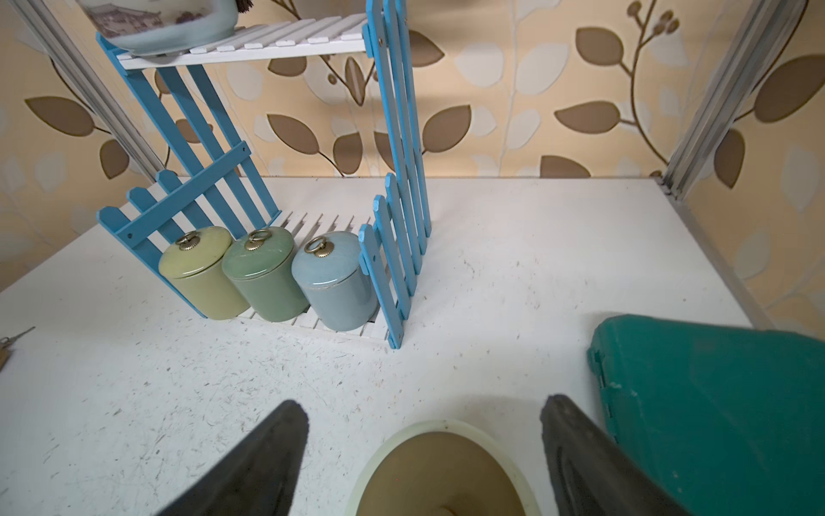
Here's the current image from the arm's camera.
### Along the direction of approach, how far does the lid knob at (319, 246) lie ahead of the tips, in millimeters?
about 212 millimeters

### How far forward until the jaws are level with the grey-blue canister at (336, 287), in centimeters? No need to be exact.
about 19 centimeters

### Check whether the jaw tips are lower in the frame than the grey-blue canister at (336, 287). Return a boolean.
true

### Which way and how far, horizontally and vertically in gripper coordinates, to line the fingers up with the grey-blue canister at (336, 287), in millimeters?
left: 87 millimeters, then down: 75 millimeters

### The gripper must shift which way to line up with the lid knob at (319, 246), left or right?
left

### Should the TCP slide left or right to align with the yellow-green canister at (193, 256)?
left

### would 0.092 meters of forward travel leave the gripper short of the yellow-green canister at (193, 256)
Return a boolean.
true

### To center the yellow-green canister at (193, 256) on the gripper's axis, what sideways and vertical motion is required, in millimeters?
left: 260 millimeters, then down: 63 millimeters

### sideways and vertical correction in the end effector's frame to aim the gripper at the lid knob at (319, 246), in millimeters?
left: 108 millimeters, then down: 43 millimeters

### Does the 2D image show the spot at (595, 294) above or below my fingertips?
above

